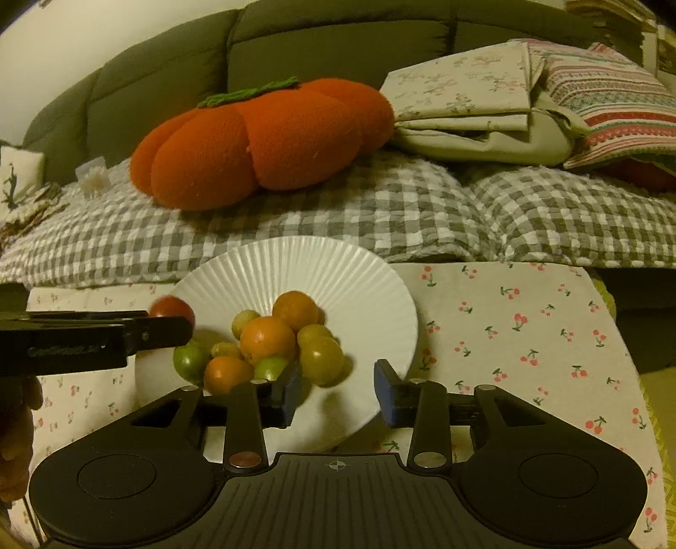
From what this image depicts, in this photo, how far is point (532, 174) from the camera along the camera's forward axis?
1.120ft

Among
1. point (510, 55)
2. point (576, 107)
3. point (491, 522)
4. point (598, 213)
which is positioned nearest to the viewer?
point (491, 522)

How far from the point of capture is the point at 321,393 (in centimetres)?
19.7

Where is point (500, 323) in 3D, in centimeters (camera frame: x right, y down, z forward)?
(13.3, 2.5, 23.5)

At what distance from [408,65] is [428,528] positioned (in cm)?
78.8

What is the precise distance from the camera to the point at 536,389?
0.615 ft

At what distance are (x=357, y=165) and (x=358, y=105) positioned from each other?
85 mm

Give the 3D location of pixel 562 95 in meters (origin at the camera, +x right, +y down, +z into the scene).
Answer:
(0.339, -0.299, 0.318)

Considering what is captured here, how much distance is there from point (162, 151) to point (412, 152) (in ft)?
1.118

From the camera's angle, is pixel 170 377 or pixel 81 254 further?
pixel 81 254

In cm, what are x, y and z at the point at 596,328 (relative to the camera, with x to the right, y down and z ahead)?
(21.8, 3.1, 20.0)

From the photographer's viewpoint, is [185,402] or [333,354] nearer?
[185,402]

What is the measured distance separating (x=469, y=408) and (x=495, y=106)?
0.415 meters

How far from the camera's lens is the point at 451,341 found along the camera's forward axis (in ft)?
0.768

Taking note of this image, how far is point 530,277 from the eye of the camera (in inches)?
9.85

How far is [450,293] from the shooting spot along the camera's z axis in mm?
260

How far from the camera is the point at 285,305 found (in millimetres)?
233

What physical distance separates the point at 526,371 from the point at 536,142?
12.53 inches

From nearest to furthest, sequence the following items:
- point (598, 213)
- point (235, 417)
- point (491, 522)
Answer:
point (491, 522)
point (235, 417)
point (598, 213)

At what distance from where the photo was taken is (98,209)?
0.392m

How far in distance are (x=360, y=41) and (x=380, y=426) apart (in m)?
0.776

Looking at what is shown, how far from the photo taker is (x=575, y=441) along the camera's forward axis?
0.052m

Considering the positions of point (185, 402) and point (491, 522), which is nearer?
point (491, 522)
